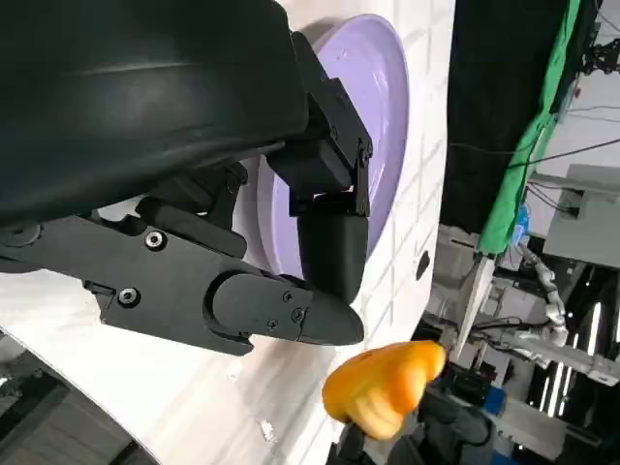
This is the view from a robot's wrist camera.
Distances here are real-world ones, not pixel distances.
- Determine the distance from the spot at 405,390 to the spot at 383,191.
- ~18.4 cm
- In three-dimensional space, how far apart are the point at 384,387 and the spot at 291,268?
- 10.6 cm or so.
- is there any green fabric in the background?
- Yes, a strip of green cloth hangs near the upper right.
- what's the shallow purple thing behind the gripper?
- It looks like a lavender plate or shallow dish.
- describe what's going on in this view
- A black robot gripper reaches in from the left over a white tabletop with faint lines on it. Something rounded and orange-yellow is near the bottom, next to another dark mechanism. The background on the right is a cluttered lab with cables, lights and equipment.
- How far is the spot at 72,59 from where the picture was taken?
- Estimated at 4.9 cm.
- In this image, is the point at 384,387 over 50 cm away from the camera? Answer yes or no.
- No.
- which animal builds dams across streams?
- A beaver
